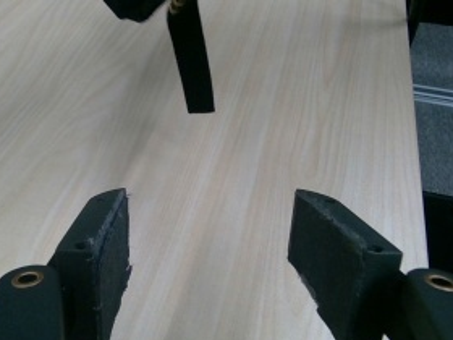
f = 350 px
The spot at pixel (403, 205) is 0 mm above the table.
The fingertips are 95 mm off the table.
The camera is 192 mm above the table.
